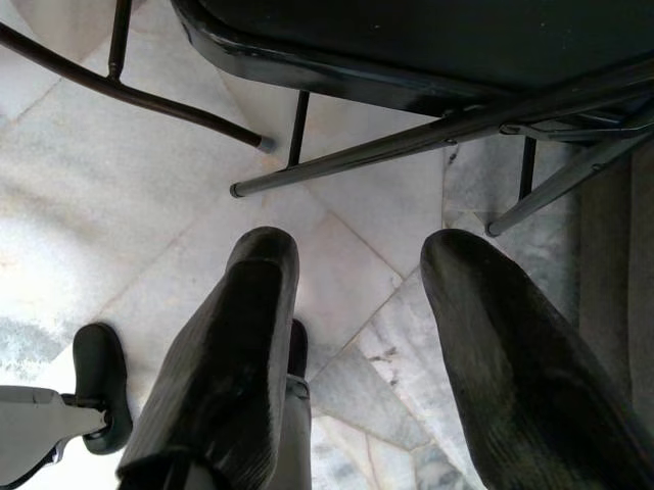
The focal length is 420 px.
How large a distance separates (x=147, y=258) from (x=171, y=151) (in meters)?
0.18

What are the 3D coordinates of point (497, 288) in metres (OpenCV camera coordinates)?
(0.030, 0.008, 0.074)

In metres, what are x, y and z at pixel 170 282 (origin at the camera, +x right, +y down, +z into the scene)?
(-0.251, 0.064, 0.659)

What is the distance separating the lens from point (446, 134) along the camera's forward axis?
0.33 m

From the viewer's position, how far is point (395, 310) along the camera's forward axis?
67.7 cm

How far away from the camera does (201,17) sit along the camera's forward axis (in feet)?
0.93

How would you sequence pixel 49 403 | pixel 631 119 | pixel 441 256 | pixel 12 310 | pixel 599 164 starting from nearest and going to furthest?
pixel 441 256, pixel 631 119, pixel 599 164, pixel 49 403, pixel 12 310

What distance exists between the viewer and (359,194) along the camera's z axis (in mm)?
687

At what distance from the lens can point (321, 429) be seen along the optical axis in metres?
0.66

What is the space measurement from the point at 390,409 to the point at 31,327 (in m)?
0.58

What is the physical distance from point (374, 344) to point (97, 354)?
426 mm

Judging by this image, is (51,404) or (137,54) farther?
(137,54)

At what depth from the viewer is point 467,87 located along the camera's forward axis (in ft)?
0.97

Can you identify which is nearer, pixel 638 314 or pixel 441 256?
pixel 441 256

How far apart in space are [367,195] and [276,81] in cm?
38.7

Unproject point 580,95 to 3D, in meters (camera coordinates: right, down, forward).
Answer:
(0.145, -0.084, 0.234)

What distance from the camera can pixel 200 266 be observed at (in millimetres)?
663

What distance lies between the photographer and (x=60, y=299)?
65.1 centimetres

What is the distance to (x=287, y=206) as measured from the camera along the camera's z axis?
67.8 centimetres

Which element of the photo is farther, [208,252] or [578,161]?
[208,252]

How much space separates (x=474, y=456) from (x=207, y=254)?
2.068 feet

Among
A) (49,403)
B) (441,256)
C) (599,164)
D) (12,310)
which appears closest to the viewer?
(441,256)

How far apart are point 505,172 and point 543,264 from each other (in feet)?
0.56
